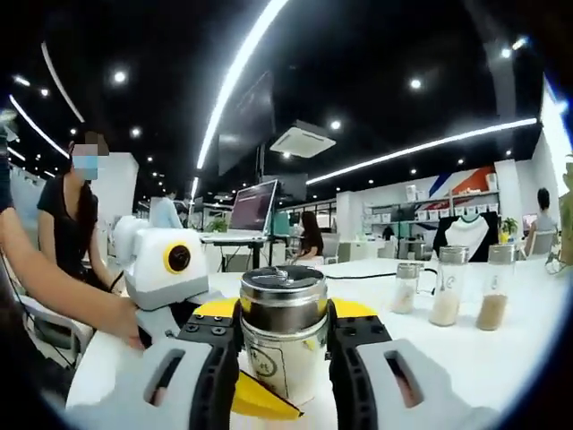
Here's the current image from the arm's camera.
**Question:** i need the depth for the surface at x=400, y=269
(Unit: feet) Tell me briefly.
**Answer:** 0.9 ft.

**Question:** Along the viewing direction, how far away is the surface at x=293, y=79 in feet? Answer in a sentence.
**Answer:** The depth is 6.9 ft.

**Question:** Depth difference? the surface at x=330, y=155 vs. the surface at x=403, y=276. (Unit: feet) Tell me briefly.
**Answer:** Estimated 13.2 ft.

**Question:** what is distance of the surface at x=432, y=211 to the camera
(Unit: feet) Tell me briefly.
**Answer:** Roughly 12.5 ft.

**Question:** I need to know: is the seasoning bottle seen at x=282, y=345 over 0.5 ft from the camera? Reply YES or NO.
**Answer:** NO

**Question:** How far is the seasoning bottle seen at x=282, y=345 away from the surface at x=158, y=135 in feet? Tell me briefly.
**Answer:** Approximately 14.7 ft.

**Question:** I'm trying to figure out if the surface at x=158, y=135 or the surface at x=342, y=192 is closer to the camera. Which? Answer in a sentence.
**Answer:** It's the surface at x=158, y=135.

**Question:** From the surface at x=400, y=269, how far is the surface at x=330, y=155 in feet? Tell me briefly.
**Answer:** roughly 14.4 ft

